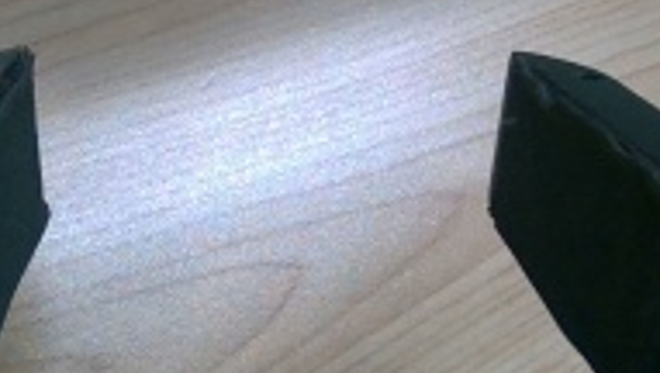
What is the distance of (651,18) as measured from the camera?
20.5 cm

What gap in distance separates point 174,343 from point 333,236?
0.121 feet

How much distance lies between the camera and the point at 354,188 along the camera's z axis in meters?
0.152

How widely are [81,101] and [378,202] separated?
0.202ft

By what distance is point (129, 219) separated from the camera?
133mm

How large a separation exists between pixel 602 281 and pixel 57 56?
0.104m

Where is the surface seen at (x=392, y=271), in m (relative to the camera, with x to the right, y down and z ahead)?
(0.011, 0.016, 0.148)

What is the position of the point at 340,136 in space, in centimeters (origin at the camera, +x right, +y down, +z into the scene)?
(0.2, -1.0, 15.6)

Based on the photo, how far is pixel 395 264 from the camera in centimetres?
14.9

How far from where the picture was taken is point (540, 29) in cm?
18.9

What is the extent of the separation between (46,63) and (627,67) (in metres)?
0.139

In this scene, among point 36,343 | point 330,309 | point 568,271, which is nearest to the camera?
point 568,271

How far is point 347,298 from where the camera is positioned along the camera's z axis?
0.142m

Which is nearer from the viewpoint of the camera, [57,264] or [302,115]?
[57,264]

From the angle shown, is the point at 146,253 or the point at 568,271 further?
the point at 146,253

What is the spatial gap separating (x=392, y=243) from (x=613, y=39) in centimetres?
8.8

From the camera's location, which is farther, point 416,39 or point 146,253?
point 416,39

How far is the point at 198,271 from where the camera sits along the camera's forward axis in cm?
13.4

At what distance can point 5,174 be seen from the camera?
85mm

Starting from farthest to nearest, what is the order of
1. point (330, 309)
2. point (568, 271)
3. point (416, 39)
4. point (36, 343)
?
point (416, 39) > point (330, 309) > point (36, 343) > point (568, 271)

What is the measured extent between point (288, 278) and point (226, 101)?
0.037m

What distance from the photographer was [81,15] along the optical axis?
0.475ft

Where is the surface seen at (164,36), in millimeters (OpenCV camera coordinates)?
(-34, -31, 150)
